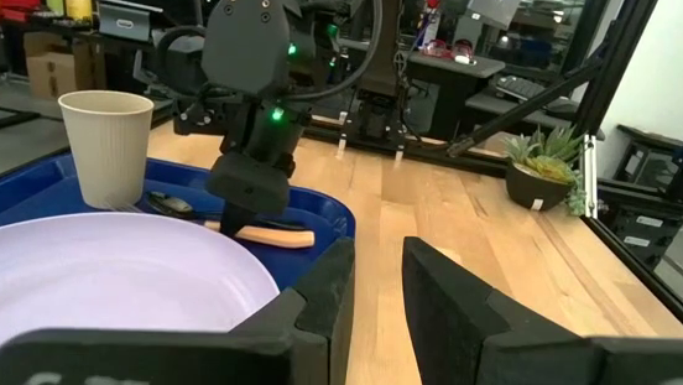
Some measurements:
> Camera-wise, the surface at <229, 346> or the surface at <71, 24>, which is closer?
surface at <229, 346>
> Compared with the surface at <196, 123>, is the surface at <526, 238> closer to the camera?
no
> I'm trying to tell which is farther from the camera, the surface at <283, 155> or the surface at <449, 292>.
surface at <283, 155>
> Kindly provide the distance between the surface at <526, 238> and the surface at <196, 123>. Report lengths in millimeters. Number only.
483
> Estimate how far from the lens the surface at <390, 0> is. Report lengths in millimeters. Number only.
583
